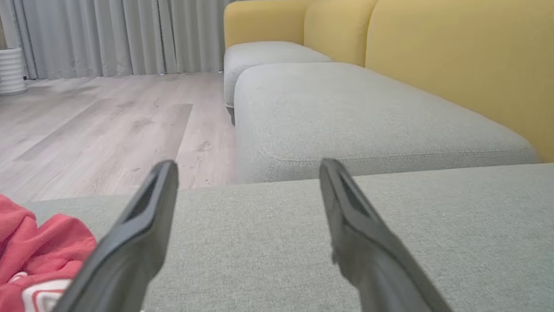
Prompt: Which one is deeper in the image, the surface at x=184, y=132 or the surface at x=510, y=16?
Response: It would be the surface at x=184, y=132.

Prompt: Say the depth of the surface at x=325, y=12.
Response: 2.19 metres from the camera.

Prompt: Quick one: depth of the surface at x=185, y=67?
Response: That's 3.56 metres.

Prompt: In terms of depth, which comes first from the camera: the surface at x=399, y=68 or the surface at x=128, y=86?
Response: The surface at x=399, y=68 is closer to the camera.

